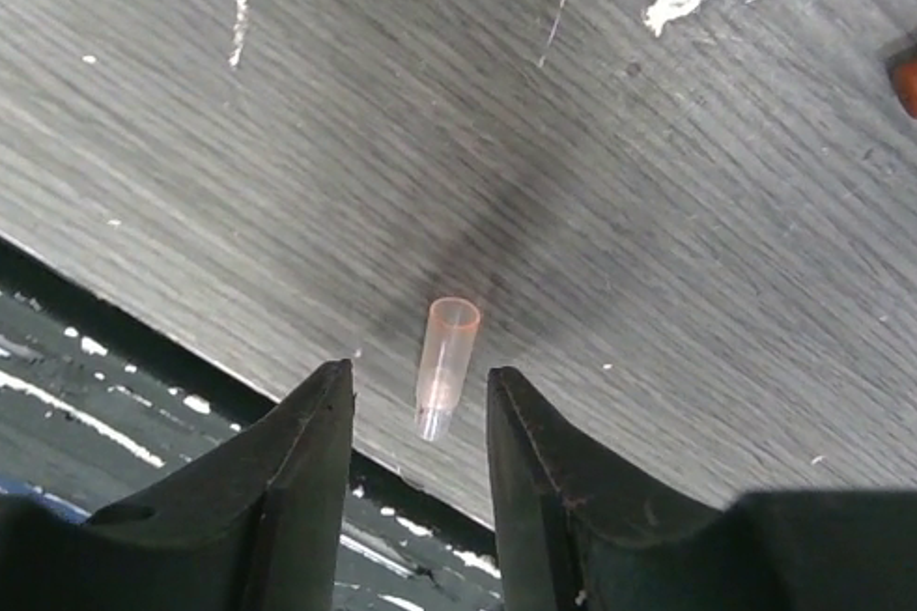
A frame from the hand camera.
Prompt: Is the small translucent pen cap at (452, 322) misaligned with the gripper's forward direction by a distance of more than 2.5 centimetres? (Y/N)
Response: N

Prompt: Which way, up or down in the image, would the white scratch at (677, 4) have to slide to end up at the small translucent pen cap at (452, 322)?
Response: down

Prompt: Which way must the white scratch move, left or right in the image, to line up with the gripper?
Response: left

